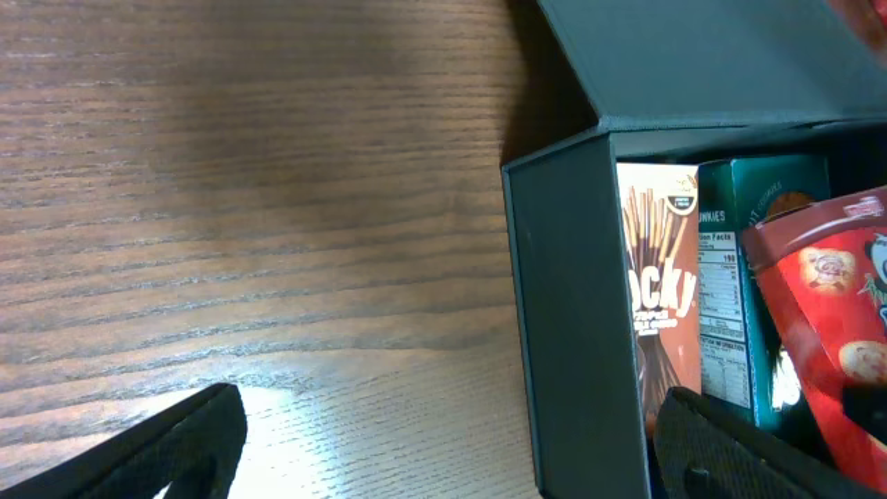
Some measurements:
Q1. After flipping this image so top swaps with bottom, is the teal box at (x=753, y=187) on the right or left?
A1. right

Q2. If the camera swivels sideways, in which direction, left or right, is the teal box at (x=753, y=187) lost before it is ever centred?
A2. left

